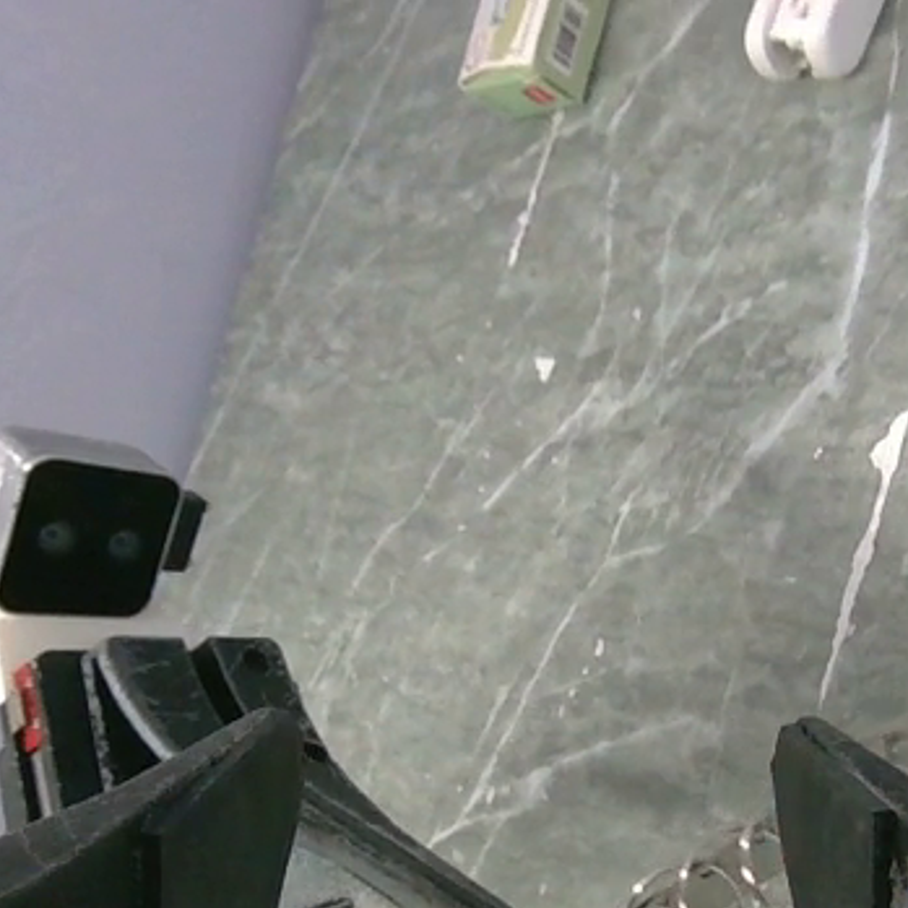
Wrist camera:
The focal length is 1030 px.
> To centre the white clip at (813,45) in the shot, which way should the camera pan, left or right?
Right.
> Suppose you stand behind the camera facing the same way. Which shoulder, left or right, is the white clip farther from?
Left.
